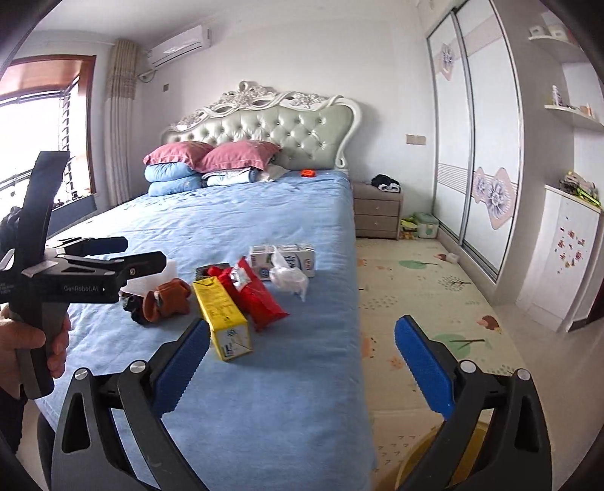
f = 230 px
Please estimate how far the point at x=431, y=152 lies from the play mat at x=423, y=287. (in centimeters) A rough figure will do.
138 cm
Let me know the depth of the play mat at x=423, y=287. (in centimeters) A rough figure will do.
121 cm
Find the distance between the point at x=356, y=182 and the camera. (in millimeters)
1985 mm
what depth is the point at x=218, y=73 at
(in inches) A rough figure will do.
69 in
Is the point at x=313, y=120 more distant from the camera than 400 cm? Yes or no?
no
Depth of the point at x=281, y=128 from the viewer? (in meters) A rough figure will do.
1.85 m
